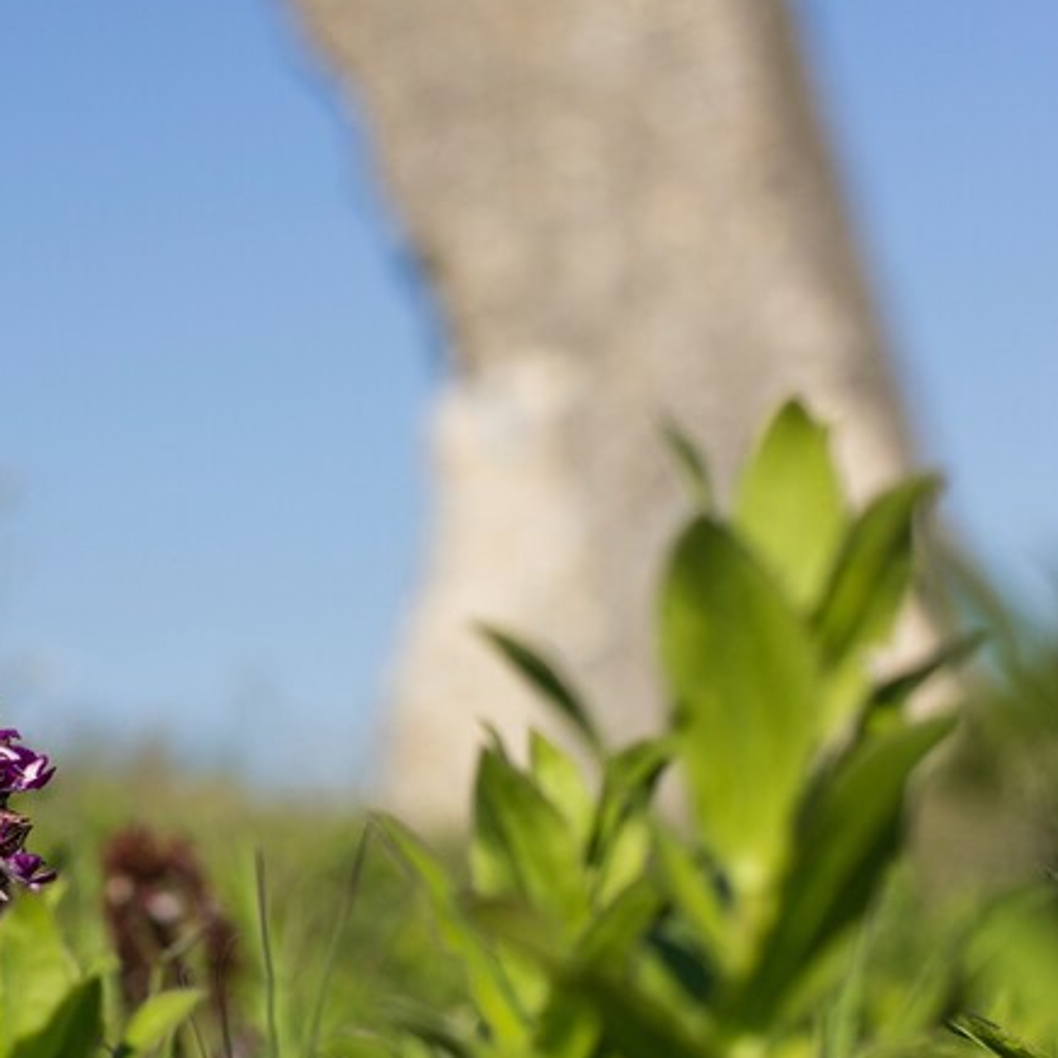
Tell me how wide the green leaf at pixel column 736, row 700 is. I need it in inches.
0.9
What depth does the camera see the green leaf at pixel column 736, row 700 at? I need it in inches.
24.0
